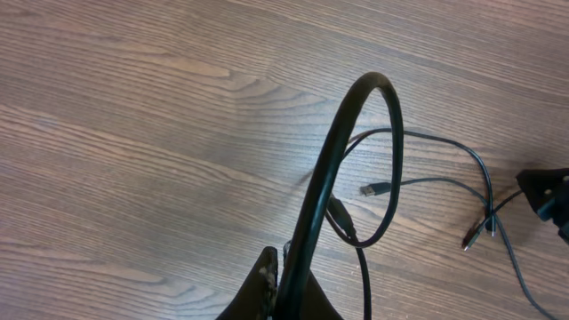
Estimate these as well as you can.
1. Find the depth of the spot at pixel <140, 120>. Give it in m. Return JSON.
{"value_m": 0.369}
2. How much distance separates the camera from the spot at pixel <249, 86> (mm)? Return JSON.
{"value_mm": 376}
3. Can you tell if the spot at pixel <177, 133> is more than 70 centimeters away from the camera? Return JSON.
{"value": false}
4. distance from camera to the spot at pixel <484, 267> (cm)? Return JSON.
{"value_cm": 39.5}
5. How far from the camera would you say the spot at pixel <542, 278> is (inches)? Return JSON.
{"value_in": 15.7}
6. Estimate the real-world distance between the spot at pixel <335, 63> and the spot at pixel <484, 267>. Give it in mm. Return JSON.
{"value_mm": 347}
